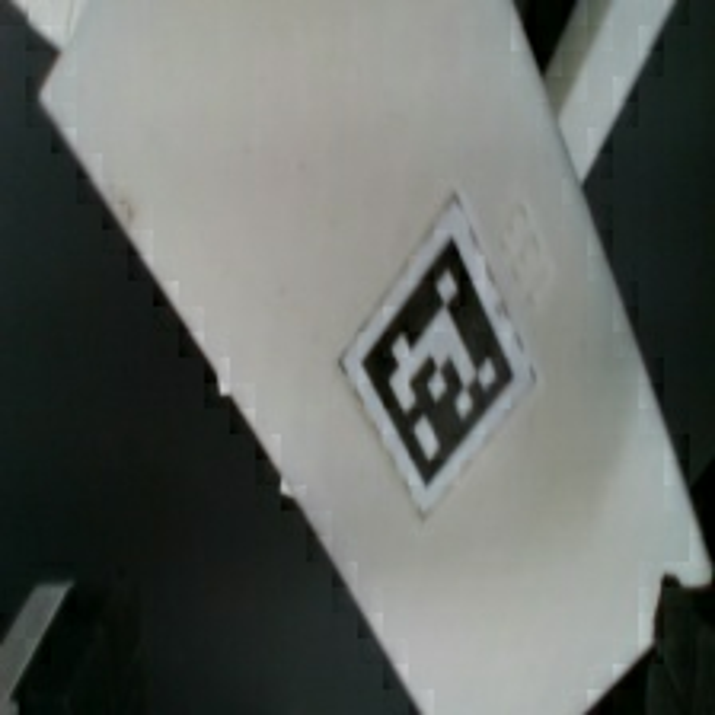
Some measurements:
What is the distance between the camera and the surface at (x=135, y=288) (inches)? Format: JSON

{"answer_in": 10.8}

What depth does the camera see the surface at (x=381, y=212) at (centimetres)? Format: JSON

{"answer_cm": 8.0}

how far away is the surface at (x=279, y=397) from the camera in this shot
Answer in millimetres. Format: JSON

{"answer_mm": 87}

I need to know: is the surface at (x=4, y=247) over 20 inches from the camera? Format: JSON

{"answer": false}

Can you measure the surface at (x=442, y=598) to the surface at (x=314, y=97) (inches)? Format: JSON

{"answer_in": 2.3}

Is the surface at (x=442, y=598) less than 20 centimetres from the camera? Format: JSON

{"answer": true}

